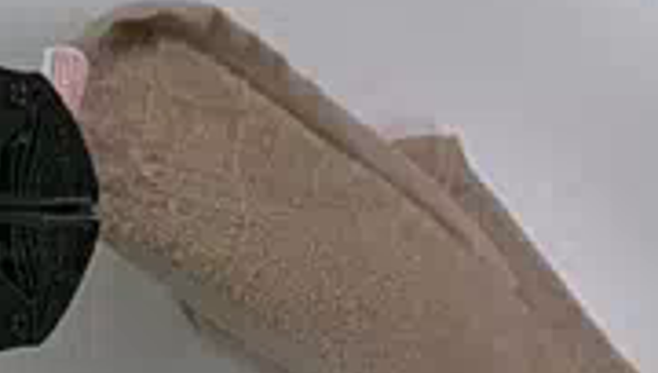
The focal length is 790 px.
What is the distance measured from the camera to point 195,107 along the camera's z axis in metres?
0.304

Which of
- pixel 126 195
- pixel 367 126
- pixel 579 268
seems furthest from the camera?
pixel 579 268

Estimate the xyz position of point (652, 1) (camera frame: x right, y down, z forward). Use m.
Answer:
(0.206, -0.117, 0.496)

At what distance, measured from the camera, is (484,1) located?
1.342 feet

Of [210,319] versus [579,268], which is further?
[579,268]

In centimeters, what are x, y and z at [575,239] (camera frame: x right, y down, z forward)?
(12.7, 2.7, 40.2)

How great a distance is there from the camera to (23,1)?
279 millimetres

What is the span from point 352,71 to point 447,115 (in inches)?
2.15

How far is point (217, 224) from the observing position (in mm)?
296

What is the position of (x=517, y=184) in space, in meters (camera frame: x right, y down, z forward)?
(0.093, -0.001, 0.389)

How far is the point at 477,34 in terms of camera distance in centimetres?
40.1

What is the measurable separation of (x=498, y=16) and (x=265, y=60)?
154 mm

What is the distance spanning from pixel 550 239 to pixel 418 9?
0.131m

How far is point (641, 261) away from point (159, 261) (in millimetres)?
275

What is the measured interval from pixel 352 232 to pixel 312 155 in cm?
3.5

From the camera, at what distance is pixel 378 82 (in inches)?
14.04

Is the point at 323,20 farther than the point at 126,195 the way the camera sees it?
Yes

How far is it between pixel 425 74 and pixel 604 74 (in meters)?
0.138

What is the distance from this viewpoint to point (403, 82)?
0.365 m

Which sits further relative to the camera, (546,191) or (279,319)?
(546,191)

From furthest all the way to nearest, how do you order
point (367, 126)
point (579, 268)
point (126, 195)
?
point (579, 268) → point (367, 126) → point (126, 195)

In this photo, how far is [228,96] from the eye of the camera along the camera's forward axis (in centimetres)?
31.1

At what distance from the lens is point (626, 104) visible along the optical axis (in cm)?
45.7
